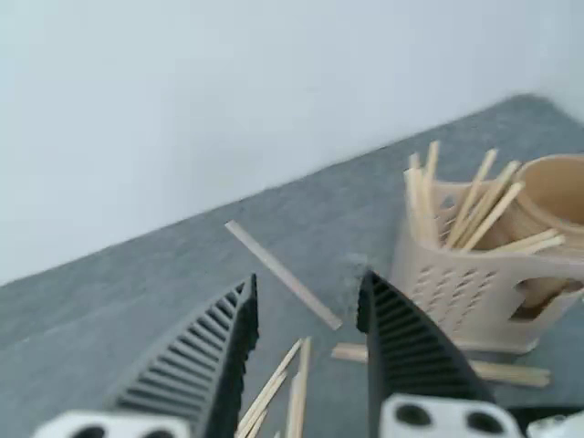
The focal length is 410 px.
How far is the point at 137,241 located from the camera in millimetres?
400

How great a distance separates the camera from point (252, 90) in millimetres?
477

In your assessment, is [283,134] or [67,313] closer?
[67,313]

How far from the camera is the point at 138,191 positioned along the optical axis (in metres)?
0.430

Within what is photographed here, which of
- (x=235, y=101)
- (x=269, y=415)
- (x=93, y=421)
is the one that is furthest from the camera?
(x=235, y=101)

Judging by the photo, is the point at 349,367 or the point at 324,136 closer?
the point at 349,367

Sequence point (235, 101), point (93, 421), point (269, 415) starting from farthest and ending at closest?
point (235, 101), point (269, 415), point (93, 421)

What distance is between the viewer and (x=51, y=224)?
0.399 meters

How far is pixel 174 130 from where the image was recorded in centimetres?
47.1

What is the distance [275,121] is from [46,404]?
0.367m

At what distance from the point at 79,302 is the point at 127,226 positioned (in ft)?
0.268

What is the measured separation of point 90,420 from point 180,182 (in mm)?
386

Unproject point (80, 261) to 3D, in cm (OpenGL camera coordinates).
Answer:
(-18.8, -4.2, -38.4)

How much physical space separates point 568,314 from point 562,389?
8.0 centimetres

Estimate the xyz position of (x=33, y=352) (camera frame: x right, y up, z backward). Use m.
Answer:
(-0.206, -0.112, -0.340)

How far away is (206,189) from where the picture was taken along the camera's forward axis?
0.445 meters

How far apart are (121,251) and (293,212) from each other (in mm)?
174

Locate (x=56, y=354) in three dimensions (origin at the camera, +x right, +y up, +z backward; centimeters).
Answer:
(-18.8, -11.4, -34.2)

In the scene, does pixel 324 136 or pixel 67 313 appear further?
pixel 324 136

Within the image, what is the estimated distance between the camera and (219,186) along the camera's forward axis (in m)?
0.452

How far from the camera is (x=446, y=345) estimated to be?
93mm

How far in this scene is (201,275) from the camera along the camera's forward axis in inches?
15.42

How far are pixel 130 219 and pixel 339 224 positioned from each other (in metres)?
0.215
